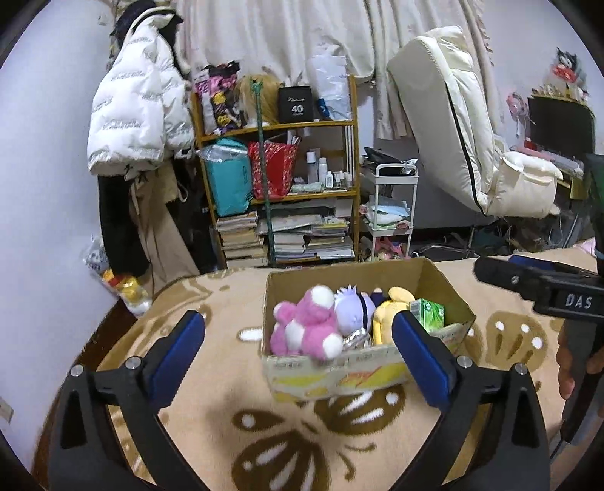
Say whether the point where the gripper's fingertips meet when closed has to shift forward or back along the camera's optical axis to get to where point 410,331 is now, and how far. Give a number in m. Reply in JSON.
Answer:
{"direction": "back", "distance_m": 0.041}

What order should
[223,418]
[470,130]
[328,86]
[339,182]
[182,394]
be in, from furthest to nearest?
[339,182]
[328,86]
[470,130]
[182,394]
[223,418]

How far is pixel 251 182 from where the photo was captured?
3.214 ft

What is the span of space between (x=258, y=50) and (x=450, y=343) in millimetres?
1330

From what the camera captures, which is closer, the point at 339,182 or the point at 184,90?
the point at 184,90

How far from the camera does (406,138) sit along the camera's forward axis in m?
1.122

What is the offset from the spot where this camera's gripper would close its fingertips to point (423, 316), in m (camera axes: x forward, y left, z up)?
(0.118, -0.153, -0.051)

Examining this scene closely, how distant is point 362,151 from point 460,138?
2.110 feet

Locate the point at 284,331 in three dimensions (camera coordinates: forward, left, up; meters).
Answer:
(0.224, 0.014, -0.086)

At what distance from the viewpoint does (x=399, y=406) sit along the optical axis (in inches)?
8.88

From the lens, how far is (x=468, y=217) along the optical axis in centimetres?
135.1

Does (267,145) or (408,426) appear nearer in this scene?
(408,426)

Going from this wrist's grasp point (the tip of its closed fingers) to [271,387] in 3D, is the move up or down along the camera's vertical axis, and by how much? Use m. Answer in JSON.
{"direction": "down", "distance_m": 0.119}

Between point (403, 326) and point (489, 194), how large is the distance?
2.953 feet

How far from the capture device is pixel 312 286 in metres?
0.328

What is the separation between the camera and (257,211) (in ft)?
3.451

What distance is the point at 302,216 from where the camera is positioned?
1.123m

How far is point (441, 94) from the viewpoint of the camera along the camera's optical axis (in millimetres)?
563

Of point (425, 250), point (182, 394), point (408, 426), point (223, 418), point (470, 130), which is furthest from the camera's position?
point (425, 250)

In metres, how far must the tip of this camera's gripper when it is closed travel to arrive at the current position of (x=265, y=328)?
0.118

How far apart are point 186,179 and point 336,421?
116.1 cm

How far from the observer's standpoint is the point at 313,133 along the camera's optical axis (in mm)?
1156

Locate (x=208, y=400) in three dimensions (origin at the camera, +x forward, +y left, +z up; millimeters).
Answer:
(248, 122, -209)

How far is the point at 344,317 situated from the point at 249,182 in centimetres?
81.0

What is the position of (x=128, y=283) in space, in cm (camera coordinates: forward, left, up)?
(85.0, 78.0, -17.0)

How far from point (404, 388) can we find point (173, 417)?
1.035 ft

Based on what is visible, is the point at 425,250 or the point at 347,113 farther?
the point at 425,250
